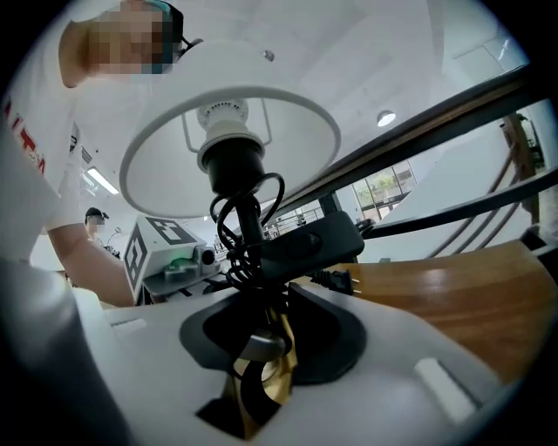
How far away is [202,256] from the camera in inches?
5.82

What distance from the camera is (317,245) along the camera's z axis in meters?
0.093

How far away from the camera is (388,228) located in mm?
309

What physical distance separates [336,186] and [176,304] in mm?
445

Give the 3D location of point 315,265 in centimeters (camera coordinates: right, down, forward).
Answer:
(2.6, 3.0, 8.8)

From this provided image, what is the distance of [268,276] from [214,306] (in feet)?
0.138

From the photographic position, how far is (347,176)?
0.354 metres

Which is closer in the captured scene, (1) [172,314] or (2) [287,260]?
(1) [172,314]

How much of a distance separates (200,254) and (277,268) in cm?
10.8

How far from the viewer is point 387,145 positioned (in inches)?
9.33

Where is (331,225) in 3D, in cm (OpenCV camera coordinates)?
(4.0, 0.3, 9.6)

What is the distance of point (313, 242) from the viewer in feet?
0.308

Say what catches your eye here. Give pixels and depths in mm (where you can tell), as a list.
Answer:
- plug (336, 281)
- inline switch (309, 245): 94 mm

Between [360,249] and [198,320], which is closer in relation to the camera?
[198,320]

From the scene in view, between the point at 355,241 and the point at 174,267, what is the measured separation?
173 millimetres

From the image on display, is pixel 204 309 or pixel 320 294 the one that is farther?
pixel 320 294

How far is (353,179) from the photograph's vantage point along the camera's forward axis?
0.347 meters

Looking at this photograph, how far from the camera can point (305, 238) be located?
0.314 feet
